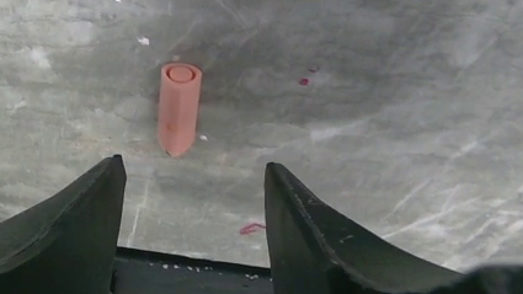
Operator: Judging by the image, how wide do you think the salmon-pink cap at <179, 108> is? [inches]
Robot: 0.5in.
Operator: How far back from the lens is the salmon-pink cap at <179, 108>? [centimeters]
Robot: 15.4cm.
